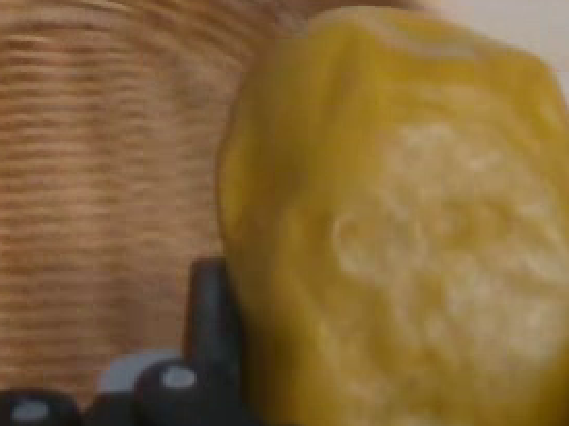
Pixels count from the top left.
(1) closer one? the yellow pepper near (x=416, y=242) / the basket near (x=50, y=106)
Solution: The yellow pepper.
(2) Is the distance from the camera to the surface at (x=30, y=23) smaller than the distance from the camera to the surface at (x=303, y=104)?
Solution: No.
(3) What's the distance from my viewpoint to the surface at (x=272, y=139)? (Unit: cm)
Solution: 16.9 cm.
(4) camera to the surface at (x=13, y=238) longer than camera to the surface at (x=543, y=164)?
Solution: Yes.
